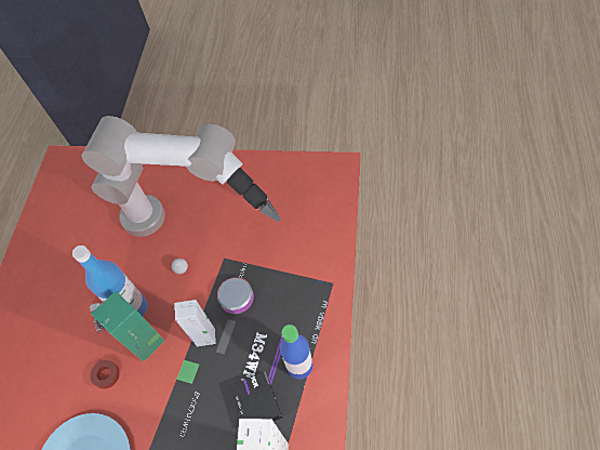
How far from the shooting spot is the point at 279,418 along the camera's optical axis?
1160mm

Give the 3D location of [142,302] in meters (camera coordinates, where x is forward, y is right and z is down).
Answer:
(1.298, -0.383, 0.187)

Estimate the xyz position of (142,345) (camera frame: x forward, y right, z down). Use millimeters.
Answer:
(1212, -358, 273)

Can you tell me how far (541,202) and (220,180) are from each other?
4.620ft

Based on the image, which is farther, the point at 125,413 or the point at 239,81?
the point at 239,81

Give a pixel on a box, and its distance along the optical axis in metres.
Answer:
[195,322], 1.140 metres

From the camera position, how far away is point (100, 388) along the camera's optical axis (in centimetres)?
123.7

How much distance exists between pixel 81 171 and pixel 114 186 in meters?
0.39

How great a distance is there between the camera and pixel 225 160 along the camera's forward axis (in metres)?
1.23

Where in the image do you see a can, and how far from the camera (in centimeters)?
[235, 295], 128.8 centimeters

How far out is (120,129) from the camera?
1.16 m

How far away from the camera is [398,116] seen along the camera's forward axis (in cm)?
238.1

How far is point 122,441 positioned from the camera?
1159 mm

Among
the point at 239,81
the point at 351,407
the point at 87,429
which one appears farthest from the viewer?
the point at 239,81

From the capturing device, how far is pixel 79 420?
1.19 meters

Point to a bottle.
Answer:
(108, 279)

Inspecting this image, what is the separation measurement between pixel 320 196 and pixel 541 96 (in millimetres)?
1430

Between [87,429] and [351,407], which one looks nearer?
[87,429]

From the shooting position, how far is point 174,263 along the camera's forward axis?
4.409 ft

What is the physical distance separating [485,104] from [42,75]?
5.852ft
